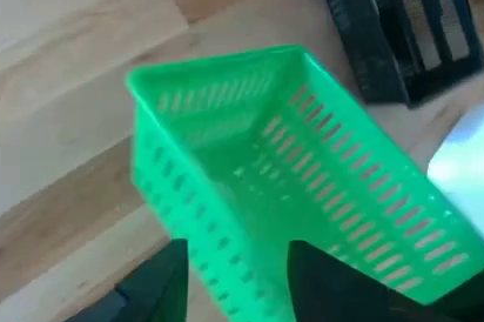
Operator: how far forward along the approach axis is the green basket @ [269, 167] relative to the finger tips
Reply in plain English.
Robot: Around 14.6 centimeters forward.
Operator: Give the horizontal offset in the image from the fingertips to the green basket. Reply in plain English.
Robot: For the green basket: 2.8 centimeters right.
